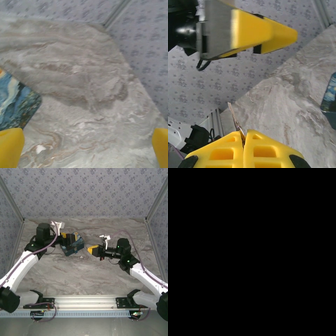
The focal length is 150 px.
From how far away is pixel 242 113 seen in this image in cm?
62.4

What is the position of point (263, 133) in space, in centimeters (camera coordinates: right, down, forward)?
(3.6, 16.0, 48.1)

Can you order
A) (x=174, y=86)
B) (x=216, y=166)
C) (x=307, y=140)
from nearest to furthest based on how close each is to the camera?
(x=216, y=166) < (x=307, y=140) < (x=174, y=86)

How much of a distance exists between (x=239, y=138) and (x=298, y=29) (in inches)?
31.38

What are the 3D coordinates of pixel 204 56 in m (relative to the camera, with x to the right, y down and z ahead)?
(-0.054, -0.031, 0.161)

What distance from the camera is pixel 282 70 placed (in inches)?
27.30

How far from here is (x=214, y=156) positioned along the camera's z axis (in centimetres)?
7.0

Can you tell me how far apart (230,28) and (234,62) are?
60.5 centimetres

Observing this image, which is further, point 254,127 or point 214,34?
point 254,127

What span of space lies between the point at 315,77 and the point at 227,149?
52.3cm

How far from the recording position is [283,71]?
2.235 ft

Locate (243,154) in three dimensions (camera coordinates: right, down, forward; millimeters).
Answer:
(-4, 31, 64)

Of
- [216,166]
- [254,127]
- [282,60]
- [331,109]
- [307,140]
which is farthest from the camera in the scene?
[282,60]

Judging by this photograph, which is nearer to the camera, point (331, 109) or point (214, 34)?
point (214, 34)

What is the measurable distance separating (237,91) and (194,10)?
23.13 inches

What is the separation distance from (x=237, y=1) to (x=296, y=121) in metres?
0.547

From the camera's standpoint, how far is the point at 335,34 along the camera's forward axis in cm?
65.6

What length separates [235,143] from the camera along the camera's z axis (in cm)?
7.4

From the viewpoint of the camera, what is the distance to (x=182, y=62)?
0.650 metres

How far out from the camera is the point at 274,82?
0.657m

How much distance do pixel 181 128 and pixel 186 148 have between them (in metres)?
0.063

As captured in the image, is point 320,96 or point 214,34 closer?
point 214,34

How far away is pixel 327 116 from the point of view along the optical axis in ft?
1.106
